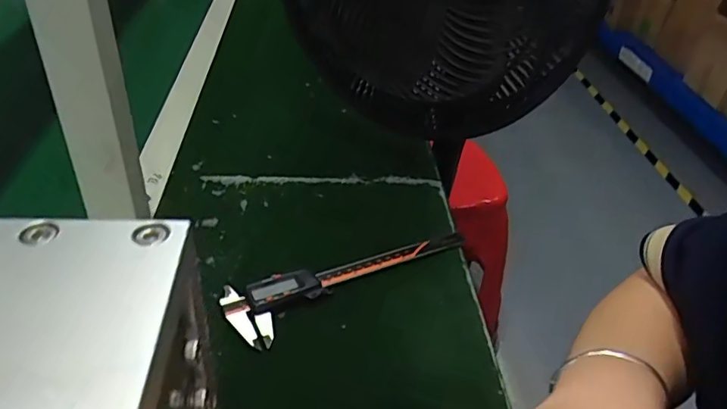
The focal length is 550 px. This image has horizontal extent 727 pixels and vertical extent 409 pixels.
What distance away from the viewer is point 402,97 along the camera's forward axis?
57.1cm

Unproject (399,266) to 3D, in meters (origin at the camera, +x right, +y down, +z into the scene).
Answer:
(0.033, 0.056, 0.500)

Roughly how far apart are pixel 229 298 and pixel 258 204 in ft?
0.418

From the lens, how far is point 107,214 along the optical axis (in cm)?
46.5

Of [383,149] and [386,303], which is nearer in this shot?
[386,303]

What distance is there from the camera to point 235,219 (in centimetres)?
53.9

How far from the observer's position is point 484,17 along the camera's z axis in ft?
1.651

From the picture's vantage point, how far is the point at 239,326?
43.1 centimetres

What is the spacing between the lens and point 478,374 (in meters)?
0.419

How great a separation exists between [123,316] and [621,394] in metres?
0.227

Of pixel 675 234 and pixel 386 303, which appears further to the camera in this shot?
pixel 386 303

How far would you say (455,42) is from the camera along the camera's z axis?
1.687 feet

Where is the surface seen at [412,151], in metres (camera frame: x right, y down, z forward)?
(0.056, -0.060, 0.629)

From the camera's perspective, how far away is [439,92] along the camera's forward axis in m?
0.551

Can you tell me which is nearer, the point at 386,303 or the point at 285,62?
the point at 386,303

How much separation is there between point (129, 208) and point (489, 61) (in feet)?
1.149

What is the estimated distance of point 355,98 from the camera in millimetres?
630

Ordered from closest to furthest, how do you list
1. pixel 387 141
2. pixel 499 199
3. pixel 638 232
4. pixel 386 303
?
pixel 386 303 → pixel 387 141 → pixel 499 199 → pixel 638 232

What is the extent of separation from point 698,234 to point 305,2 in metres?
0.438

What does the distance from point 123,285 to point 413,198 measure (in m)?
0.481

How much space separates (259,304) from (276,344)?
3.6 centimetres

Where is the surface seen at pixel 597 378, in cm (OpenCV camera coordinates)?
(11.5, 8.5, 27.2)

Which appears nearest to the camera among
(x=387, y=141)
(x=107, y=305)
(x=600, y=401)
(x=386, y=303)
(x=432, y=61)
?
(x=107, y=305)
